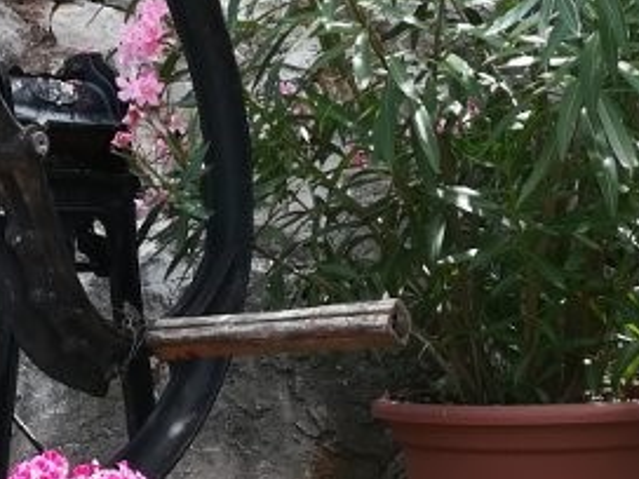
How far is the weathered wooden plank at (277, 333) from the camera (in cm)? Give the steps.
Edge pixels: (149, 345), (409, 322)
Actual size ≈ 36.2 cm
Apparent size = √((409 - 149)² + (345 - 322)²) = 261 px
Focal length ≈ 1560 px
Depth = focal length × actual size / apparent size = 1560 × 36.2 / 261 = 216.4 cm
